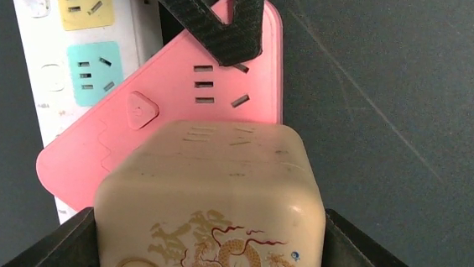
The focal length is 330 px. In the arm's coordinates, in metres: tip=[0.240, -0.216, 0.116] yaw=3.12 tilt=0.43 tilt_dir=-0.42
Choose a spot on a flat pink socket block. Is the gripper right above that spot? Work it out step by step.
Flat pink socket block: pixel (181, 110)
Spot straight below the gripper: (208, 225)
Gap right in the image ≈ -0.028 m
Gap up in the image ≈ 0.022 m
Image right, in the arm's axes = (cos(yaw), sin(yaw)) = (cos(3.12), sin(3.12)) = (-1.000, 0.022)
Image up, in the arm's axes = (-sin(yaw), cos(yaw)) = (-0.022, -1.000)
Move = gap right * image right + gap up * image up = -0.028 * (-1.000, 0.022) + 0.022 * (-0.022, -1.000) = (0.028, -0.023) m
New position = tip + move = (0.240, -0.216) + (0.028, -0.023) = (0.268, -0.239) m
Length of the move = sqrt(0.028^2 + (-0.023)^2) = 0.036 m
Lined up (within 0.02 m)? 0.036 >= 0.02, so no
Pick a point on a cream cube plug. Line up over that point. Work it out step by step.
Cream cube plug: pixel (210, 227)
Spot straight below the gripper: (208, 225)
Gap right in the image ≈ 0.008 m
Gap up in the image ≈ 0.013 m
Image right, in the arm's axes = (cos(yaw), sin(yaw)) = (cos(3.12), sin(3.12)) = (-1.000, 0.022)
Image up, in the arm's axes = (-sin(yaw), cos(yaw)) = (-0.022, -1.000)
Move = gap right * image right + gap up * image up = 0.008 * (-1.000, 0.022) + 0.013 * (-0.022, -1.000) = (-0.008, -0.013) m
New position = tip + move = (0.240, -0.216) + (-0.008, -0.013) = (0.232, -0.229) m
Length of the move = sqrt((-0.008)^2 + (-0.013)^2) = 0.015 m
Lined up before the move (within 0.02 m)? 0.015 < 0.02, so yes
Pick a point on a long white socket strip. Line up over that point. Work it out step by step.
Long white socket strip: pixel (47, 34)
Spot straight below the gripper: (208, 225)
Gap right in the image ≈ -0.126 m
Gap up in the image ≈ 0.049 m
Image right, in the arm's axes = (cos(yaw), sin(yaw)) = (cos(3.12), sin(3.12)) = (-1.000, 0.022)
Image up, in the arm's axes = (-sin(yaw), cos(yaw)) = (-0.022, -1.000)
Move = gap right * image right + gap up * image up = -0.126 * (-1.000, 0.022) + 0.049 * (-0.022, -1.000) = (0.125, -0.052) m
New position = tip + move = (0.240, -0.216) + (0.125, -0.052) = (0.365, -0.268) m
Length of the move = sqrt(0.125^2 + (-0.052)^2) = 0.135 m
Lined up before the move (within 0.02 m)? 0.135 >= 0.02, so no
